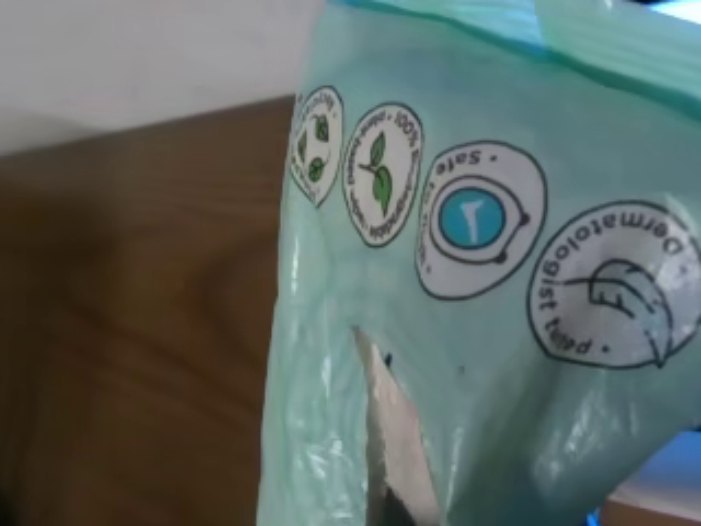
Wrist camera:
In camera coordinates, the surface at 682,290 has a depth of 6.7 centimetres.
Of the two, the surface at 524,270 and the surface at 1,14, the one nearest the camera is the surface at 524,270.
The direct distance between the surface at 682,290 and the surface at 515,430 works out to 2.2 centimetres.
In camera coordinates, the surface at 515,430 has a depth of 7.1 centimetres.
